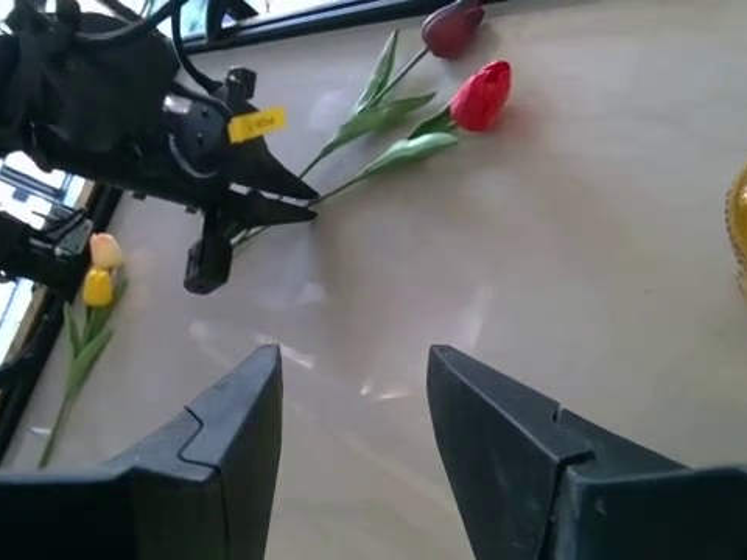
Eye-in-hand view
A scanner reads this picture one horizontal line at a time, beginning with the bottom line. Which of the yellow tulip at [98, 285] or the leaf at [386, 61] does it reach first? The yellow tulip
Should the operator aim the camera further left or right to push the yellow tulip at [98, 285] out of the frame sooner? Right
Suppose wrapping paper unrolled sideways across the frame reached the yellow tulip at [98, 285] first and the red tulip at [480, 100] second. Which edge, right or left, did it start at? Left
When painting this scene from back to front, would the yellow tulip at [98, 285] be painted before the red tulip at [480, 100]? Yes
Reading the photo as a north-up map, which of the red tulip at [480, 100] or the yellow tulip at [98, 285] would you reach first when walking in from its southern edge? The yellow tulip
